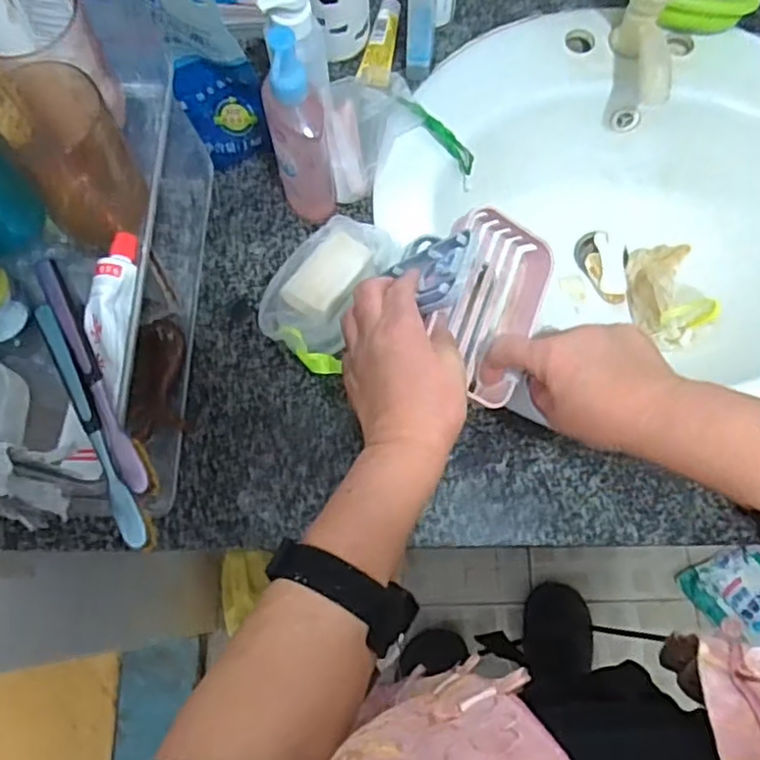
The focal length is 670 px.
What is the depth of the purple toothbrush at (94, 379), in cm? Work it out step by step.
Edges: (40, 261), (142, 494)
True size parallel to the image plane ≈ 15.6 cm
Size in the image = sqrt((142 - 40)^2 + (494 - 261)^2) = 254 px
Distance from the camera = focal length * true size / size in the image = 670 * 15.6 / 254 = 41.1 cm
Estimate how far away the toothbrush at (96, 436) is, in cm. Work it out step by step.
Edges: (45, 303), (141, 549)
True size parallel to the image plane ≈ 15.8 cm
Size in the image = sqrt((141 - 45)^2 + (549 - 303)^2) = 264 px
Distance from the camera = focal length * true size / size in the image = 670 * 15.8 / 264 = 40.1 cm
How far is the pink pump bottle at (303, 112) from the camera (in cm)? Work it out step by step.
Edges: (273, 24), (321, 223)
True size parallel to the image plane ≈ 16.0 cm
Size in the image = sqrt((321 - 273)^2 + (223 - 24)^2) = 205 px
Distance from the camera = focal length * true size / size in the image = 670 * 16.0 / 205 = 52.3 cm
